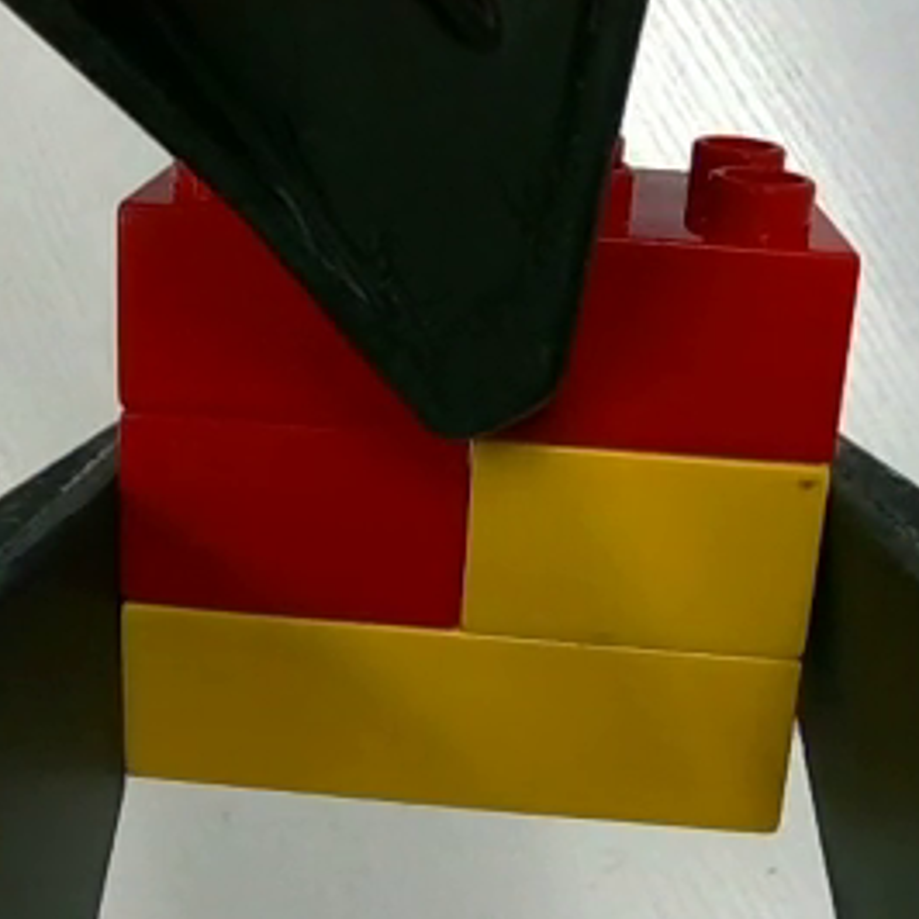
Keeping the red lego at (247, 516) where it is, which way must the yellow lego at (440, 716) be moved to reach it, right or left?

left

Does the red lego at (247, 516) measure more than 1.5 in in width? (Y/N)

N

